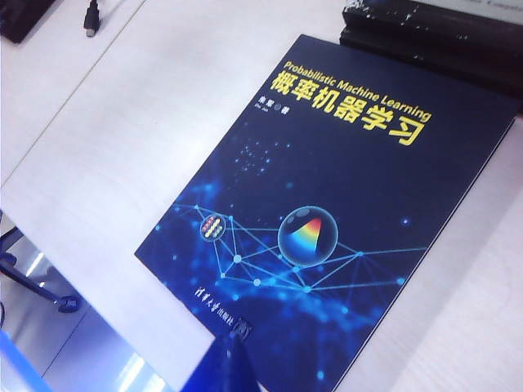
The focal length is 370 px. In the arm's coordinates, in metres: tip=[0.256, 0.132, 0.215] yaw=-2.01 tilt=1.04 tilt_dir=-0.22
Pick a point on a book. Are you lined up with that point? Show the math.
Book: at (298, 232)
Spot straight below the gripper: (350, 363)
Error right in the image ≈ -0.031 m
Error up in the image ≈ 0.092 m
Image right, in the arm's axes = (cos(yaw), sin(yaw)) = (cos(-2.01), sin(-2.01)) = (-0.425, -0.905)
Image up, in the arm's axes = (-sin(yaw), cos(yaw)) = (0.905, -0.425)
Move = error right * image right + error up * image up = -0.031 * (-0.425, -0.905) + 0.092 * (0.905, -0.425) = (0.096, -0.011) m
Goal = tip + move = (0.256, 0.132) + (0.096, -0.011) = (0.352, 0.121) m
Length of the move = sqrt(0.096^2 + (-0.011)^2) = 0.097 m
Lined up (within 0.02 m)? 0.097 >= 0.02, so no
